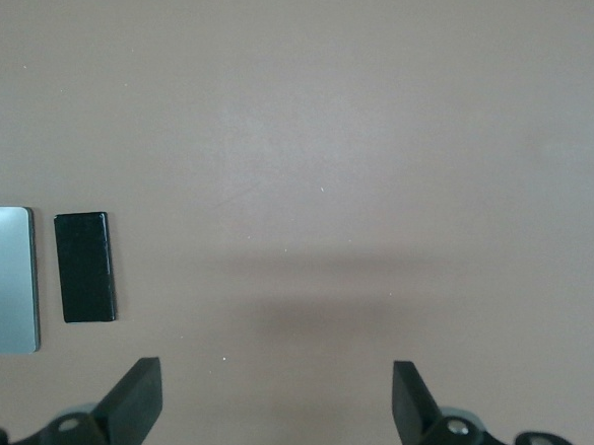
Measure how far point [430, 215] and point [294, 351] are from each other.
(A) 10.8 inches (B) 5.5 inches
A

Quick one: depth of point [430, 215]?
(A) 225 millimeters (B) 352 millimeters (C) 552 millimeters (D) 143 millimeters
C

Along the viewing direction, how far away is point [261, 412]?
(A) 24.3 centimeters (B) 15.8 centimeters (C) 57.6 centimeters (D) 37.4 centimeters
C

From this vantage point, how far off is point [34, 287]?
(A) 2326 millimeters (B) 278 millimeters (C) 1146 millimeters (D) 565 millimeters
D

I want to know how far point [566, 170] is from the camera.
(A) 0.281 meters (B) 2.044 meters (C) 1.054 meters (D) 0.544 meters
D

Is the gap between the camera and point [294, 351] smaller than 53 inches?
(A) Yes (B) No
A

